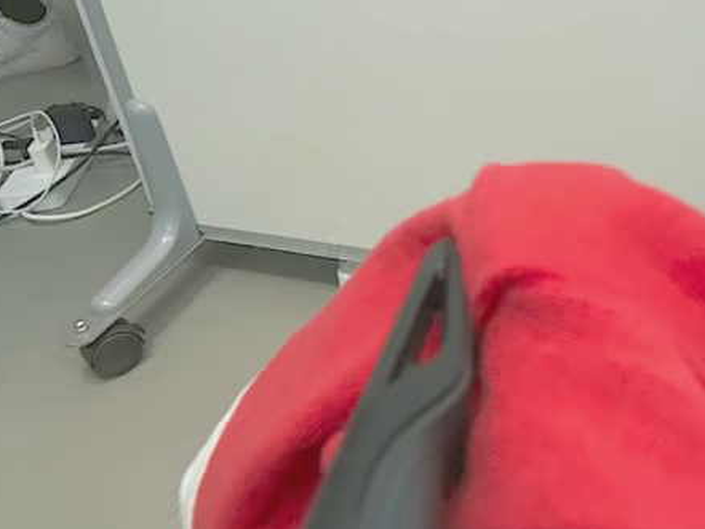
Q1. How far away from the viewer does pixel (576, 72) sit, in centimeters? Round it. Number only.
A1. 64

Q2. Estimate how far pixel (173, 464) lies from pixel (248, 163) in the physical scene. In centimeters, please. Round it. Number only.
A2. 32

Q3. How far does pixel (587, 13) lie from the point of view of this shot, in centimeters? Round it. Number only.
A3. 60

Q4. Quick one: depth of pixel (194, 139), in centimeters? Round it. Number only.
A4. 91

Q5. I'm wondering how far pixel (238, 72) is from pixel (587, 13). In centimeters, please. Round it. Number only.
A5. 37

